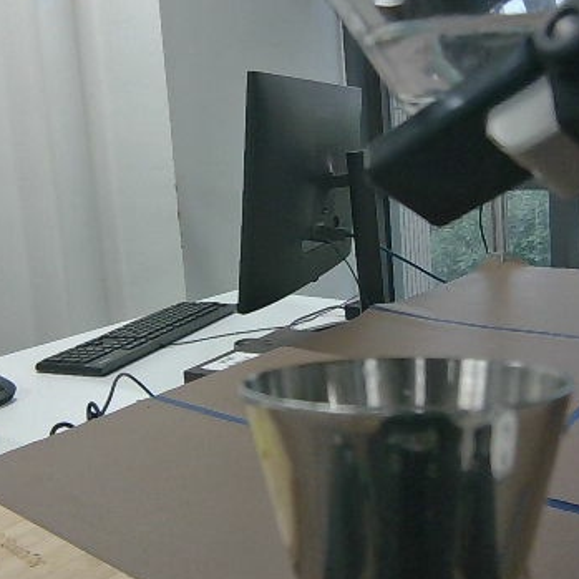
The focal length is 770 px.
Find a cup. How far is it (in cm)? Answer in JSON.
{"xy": [407, 467], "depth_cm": 19.0}
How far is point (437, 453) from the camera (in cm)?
18.9
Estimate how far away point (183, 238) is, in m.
2.486
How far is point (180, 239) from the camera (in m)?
2.480
